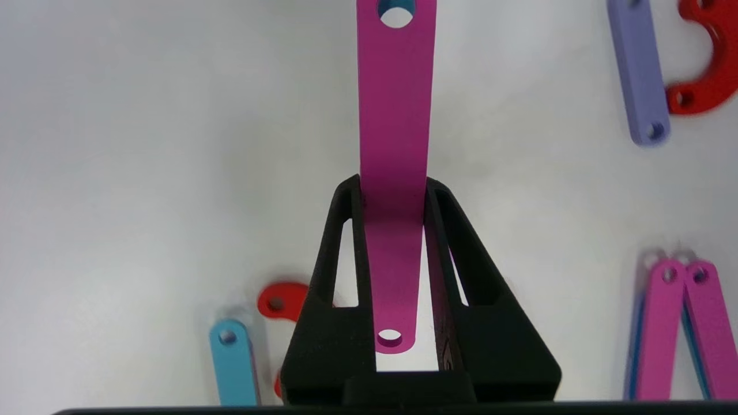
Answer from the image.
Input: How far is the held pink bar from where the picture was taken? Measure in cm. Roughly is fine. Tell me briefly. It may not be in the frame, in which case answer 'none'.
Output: It's roughly 11 centimeters from the lens.
